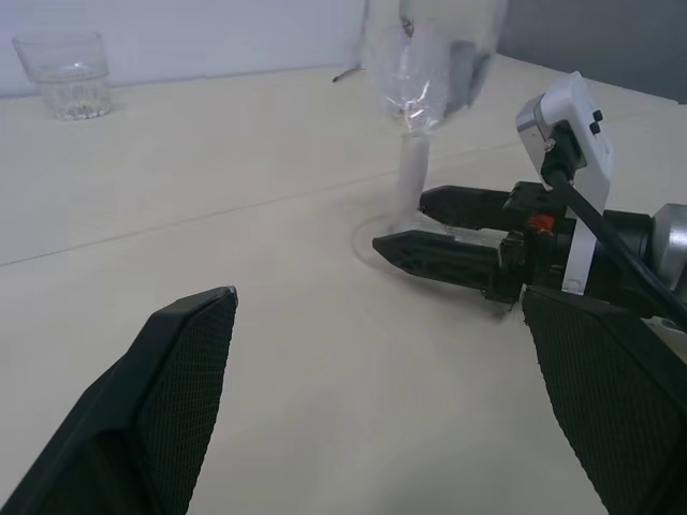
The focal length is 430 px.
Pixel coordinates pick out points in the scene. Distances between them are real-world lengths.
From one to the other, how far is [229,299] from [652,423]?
0.270ft

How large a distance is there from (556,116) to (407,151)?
90 mm

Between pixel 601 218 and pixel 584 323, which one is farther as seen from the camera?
pixel 601 218

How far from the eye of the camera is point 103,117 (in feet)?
1.555

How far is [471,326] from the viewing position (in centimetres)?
24.2

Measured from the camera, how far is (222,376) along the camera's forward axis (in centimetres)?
9.2

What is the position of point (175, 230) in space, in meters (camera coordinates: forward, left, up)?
(0.307, 0.122, 0.022)

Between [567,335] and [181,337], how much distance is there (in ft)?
0.237

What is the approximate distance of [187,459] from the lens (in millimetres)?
71

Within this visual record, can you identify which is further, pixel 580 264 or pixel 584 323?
pixel 580 264

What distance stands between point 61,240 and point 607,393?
327mm

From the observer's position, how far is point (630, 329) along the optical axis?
0.071m

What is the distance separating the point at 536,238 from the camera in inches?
8.42

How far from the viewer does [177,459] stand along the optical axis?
68mm

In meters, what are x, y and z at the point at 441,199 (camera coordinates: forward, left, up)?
(0.290, -0.067, 0.042)

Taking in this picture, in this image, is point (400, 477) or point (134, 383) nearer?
point (134, 383)

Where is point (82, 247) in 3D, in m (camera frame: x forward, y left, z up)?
(0.287, 0.178, 0.009)

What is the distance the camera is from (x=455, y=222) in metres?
0.289

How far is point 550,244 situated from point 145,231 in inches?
10.40

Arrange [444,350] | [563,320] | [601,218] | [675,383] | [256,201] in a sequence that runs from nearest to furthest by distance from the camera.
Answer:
[675,383], [563,320], [601,218], [444,350], [256,201]

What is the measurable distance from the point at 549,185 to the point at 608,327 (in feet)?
0.420

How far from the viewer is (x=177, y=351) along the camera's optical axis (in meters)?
0.068

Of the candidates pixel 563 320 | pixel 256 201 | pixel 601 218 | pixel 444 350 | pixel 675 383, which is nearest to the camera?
pixel 675 383
